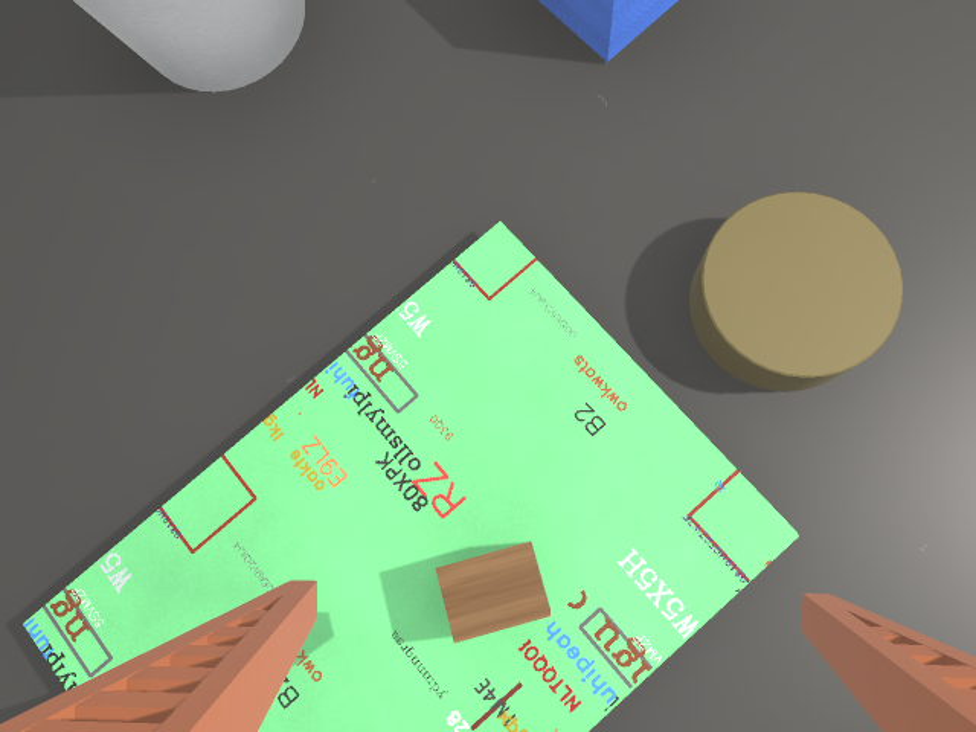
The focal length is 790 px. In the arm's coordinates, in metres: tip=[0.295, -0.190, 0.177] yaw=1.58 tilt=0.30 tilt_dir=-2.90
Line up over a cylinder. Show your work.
Cylinder: pixel (795, 292)
Where the gripper would land: (556, 577)
Gap right in the image ≈ 0.069 m
Gap up in the image ≈ 0.082 m
Image right, in the arm's axes = (cos(yaw), sin(yaw)) = (cos(1.58), sin(1.58)) = (-0.009, 1.000)
Image up, in the arm's axes = (-sin(yaw), cos(yaw)) = (-1.000, -0.009)
Move = gap right × image right + gap up × image up = 0.069 × (-0.009, 1.000) + 0.082 × (-1.000, -0.009) = (-0.083, 0.068) m
New position = tip + move = (0.295, -0.190) + (-0.083, 0.068) = (0.212, -0.122) m
Length of the move = √((-0.083)² + 0.068²) = 0.107 m
Already lined up (within 0.02 m)? 0.107 ≥ 0.02, so no
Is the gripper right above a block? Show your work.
Block: pixel (493, 592)
Where the gripper would land: (556, 577)
Gap right in the image ≈ -0.016 m
Gap up in the image ≈ -0.004 m
Image right, in the arm's axes = (cos(yaw), sin(yaw)) = (cos(1.58), sin(1.58)) = (-0.009, 1.000)
Image up, in the arm's axes = (-sin(yaw), cos(yaw)) = (-1.000, -0.009)
Move = gap right × image right + gap up × image up = -0.016 × (-0.009, 1.000) + (-0.004) × (-1.000, -0.009) = (0.004, -0.016) m
New position = tip + move = (0.295, -0.190) + (0.004, -0.016) = (0.299, -0.206) m
Length of the move = √(0.004² + (-0.016)²) = 0.016 m
Lined up (within 0.02 m)? 0.016 < 0.02, so yes
